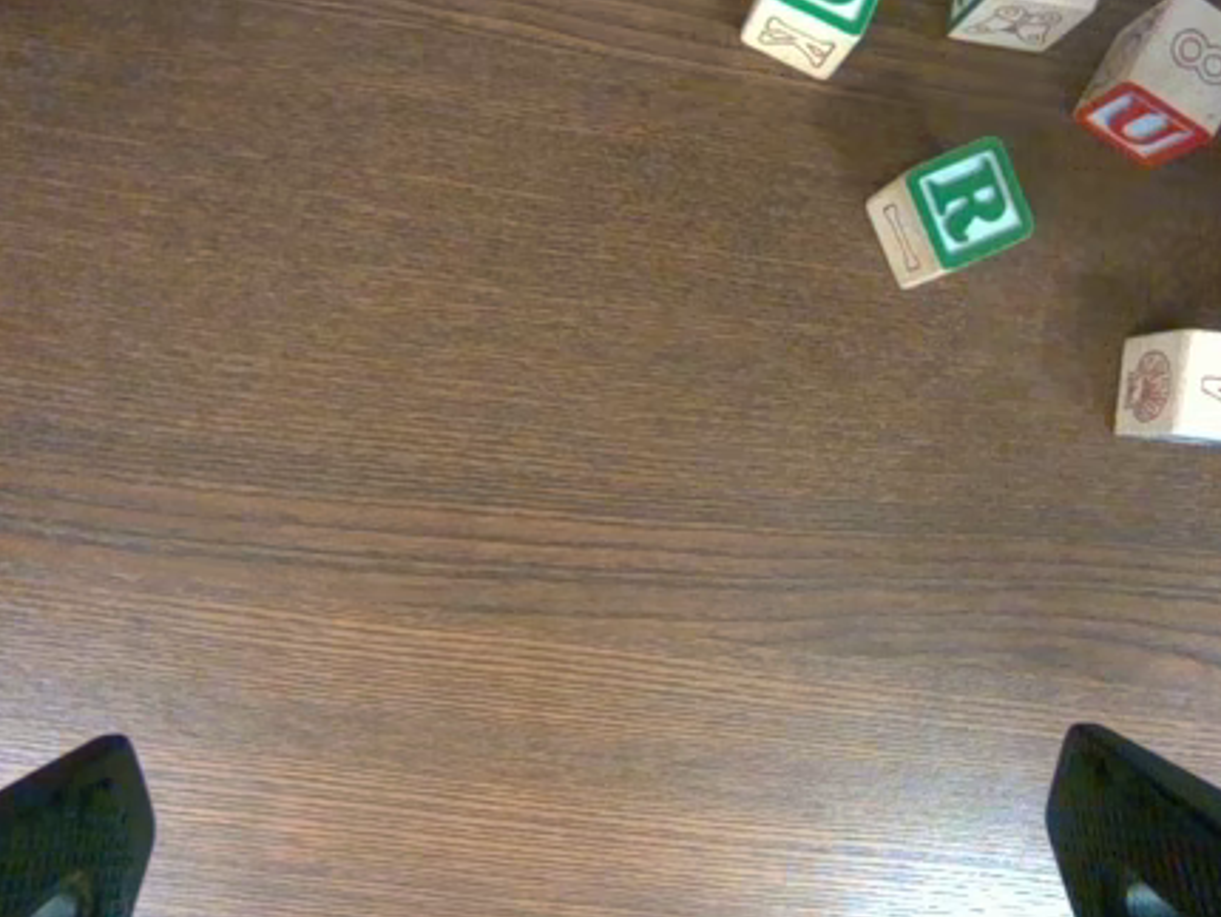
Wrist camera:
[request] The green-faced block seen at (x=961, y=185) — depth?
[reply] 25.2 centimeters.
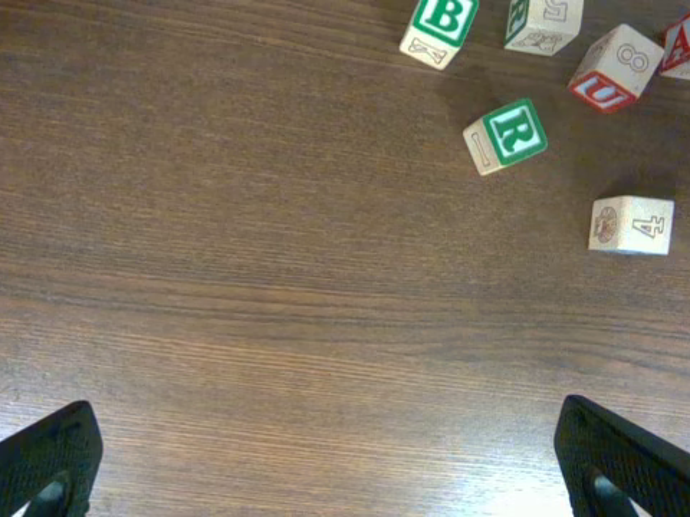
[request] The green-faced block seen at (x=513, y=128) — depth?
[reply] 25.2 centimeters.
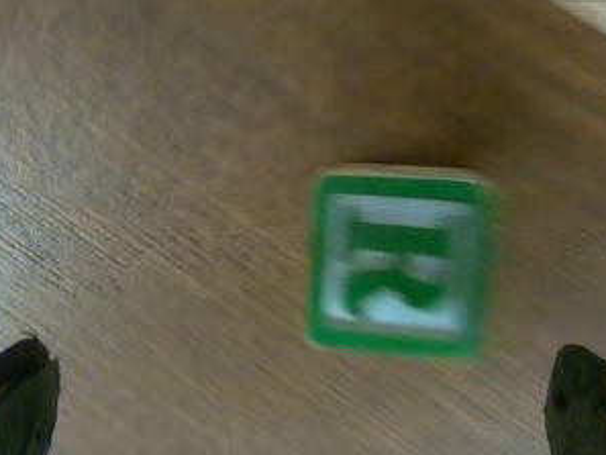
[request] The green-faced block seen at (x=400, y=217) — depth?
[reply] 10.9 centimeters.
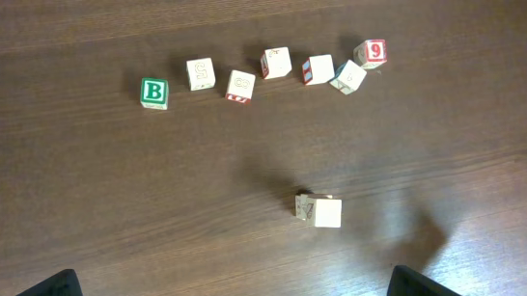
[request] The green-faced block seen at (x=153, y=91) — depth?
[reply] 37.4 centimeters.
